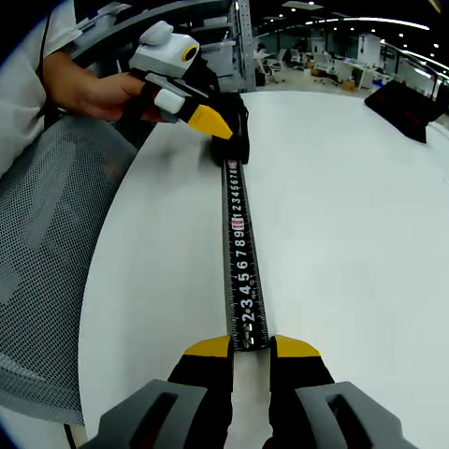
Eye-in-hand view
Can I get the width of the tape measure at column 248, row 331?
2.4 cm.
